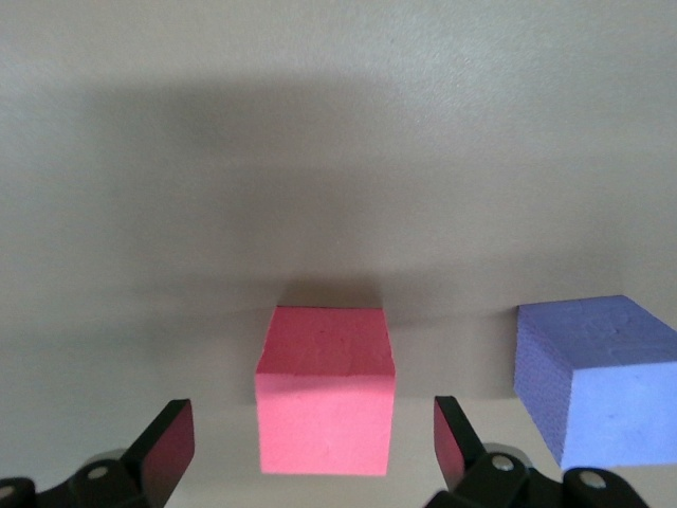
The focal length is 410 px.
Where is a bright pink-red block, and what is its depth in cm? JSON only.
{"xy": [325, 370], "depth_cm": 18.0}
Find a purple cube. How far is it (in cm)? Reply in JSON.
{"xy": [596, 369], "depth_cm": 17.6}
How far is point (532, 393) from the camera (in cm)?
21.6
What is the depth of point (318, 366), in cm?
18.2
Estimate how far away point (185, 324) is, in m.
0.23
